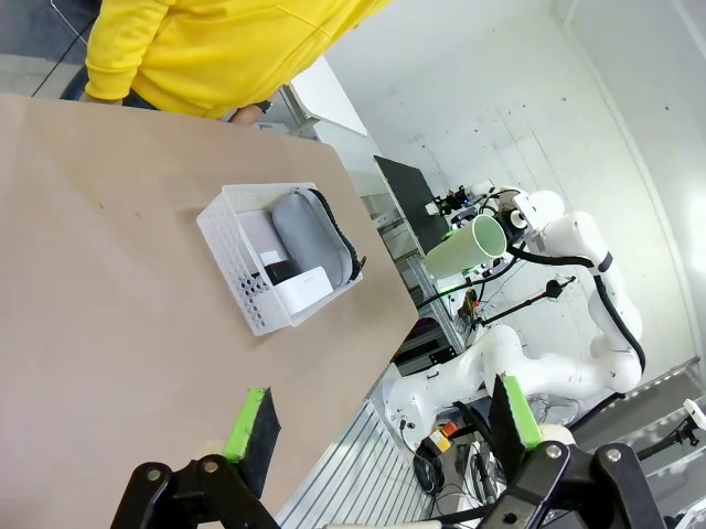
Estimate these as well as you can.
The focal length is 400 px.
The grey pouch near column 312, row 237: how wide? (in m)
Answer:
Maybe 0.097 m.
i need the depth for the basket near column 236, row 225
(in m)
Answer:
About 0.511 m from the camera.
